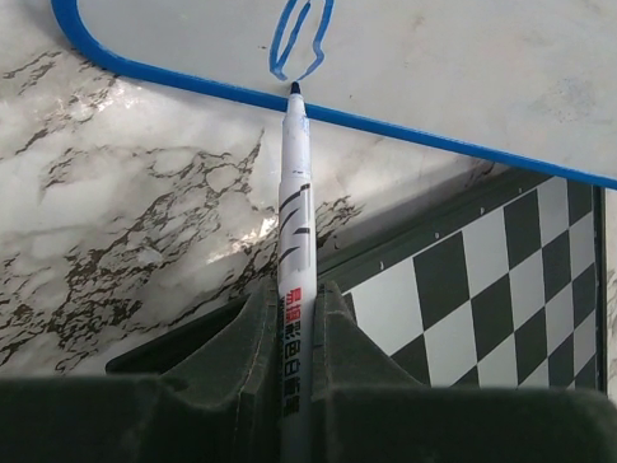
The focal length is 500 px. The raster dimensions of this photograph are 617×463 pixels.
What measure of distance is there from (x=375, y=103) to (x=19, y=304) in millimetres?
120

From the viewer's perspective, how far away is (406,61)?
150 mm

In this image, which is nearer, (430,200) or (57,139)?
(57,139)

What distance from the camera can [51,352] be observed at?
0.468ft

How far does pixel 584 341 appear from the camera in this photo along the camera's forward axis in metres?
0.330

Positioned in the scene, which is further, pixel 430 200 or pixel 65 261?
pixel 430 200

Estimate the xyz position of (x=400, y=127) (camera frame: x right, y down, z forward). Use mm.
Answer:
(32, -36, 173)

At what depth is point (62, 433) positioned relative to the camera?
33 millimetres

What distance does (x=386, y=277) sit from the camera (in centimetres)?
19.6

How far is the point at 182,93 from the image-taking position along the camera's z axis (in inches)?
6.22

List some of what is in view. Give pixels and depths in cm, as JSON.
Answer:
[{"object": "marker", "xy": [297, 210], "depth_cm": 13.5}]

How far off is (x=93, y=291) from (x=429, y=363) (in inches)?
5.64

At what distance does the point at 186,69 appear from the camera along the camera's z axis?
0.143m

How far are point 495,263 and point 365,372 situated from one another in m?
0.189

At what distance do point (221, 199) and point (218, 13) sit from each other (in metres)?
0.062

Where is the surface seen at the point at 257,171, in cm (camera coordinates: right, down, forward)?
(-1.8, -2.2, 17.9)

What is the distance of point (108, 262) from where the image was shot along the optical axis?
0.492ft

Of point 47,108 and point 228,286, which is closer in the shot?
point 47,108
